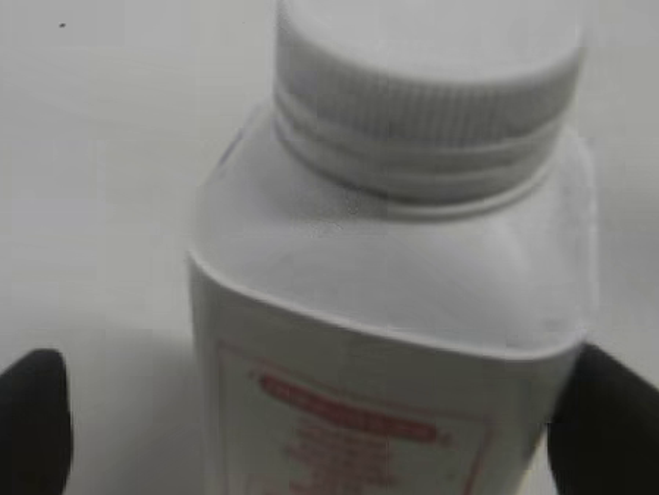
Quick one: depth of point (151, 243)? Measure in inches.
Roughly 8.2 inches from the viewpoint.
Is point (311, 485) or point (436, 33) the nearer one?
I'd say point (436, 33).
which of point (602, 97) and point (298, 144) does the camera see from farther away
I'd go with point (602, 97).
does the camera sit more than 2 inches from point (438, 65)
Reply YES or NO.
YES
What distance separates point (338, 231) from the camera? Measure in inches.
Somewhere near 3.8 inches.
